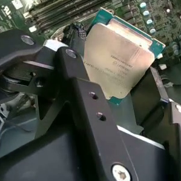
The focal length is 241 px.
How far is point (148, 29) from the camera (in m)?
0.353
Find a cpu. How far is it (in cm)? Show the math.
Pixel: (117, 56)
Endpoints: (85, 41), (143, 75)
Size in pixels = √((143 - 85)² + (75 - 41)²) = 67 px
True size ≈ 4.3 cm
Distance from the camera = focal length × true size / size in pixels = 241 × 4.3 / 67 = 15.5 cm
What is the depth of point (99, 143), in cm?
6.9
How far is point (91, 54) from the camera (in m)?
0.146
